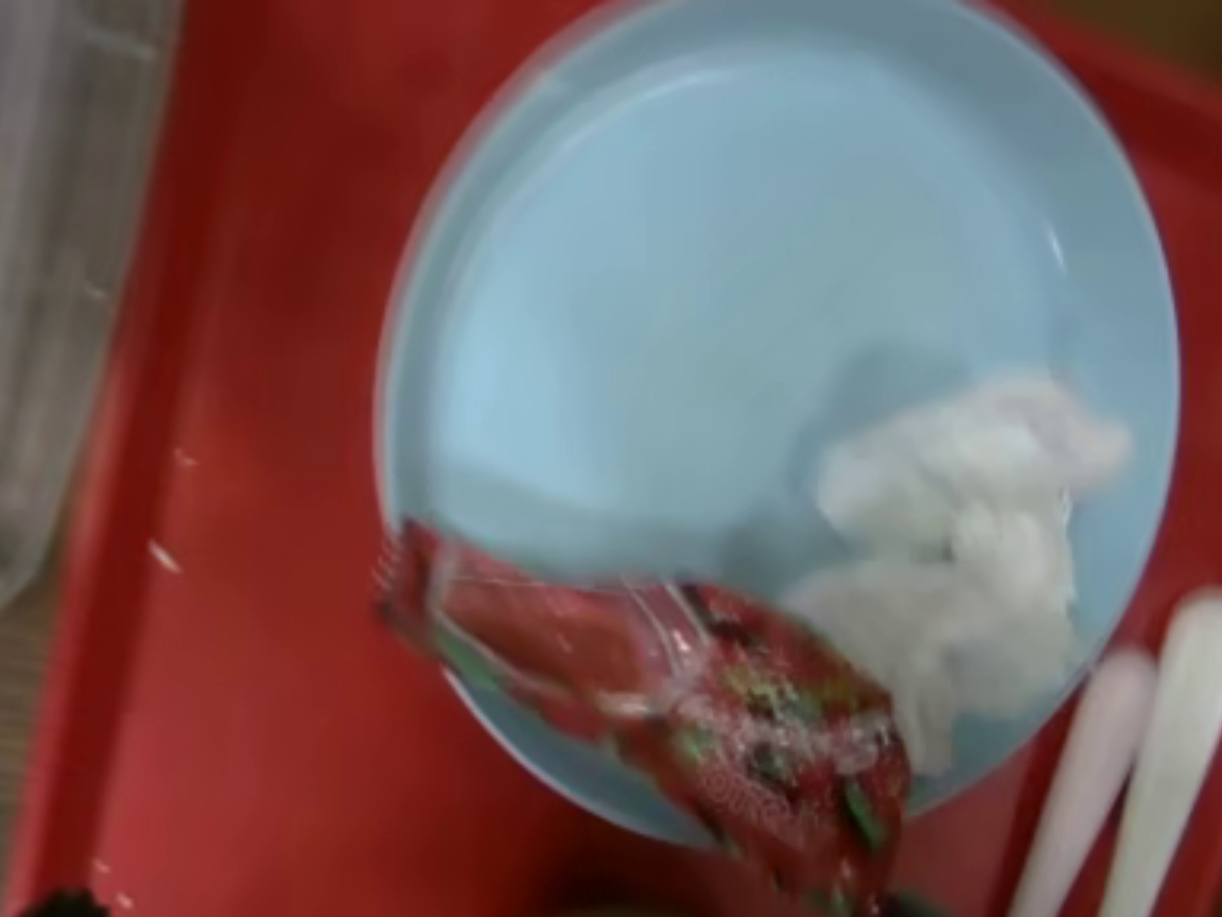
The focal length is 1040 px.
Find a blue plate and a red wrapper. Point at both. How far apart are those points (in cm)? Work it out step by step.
Blue plate: pixel (771, 186), depth: about 22.5 cm
Red wrapper: pixel (660, 667), depth: about 20.7 cm
Gap across the image: about 10.7 cm
Depth gap = 22.5 - 20.7 = 1.8 cm
Total distance = sqrt(gap across the image^2 + depth gap^2) = sqrt(10.7^2 + 1.8^2) = 10.9 cm
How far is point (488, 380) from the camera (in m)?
0.219
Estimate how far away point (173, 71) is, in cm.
18.8
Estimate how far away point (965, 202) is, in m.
0.232
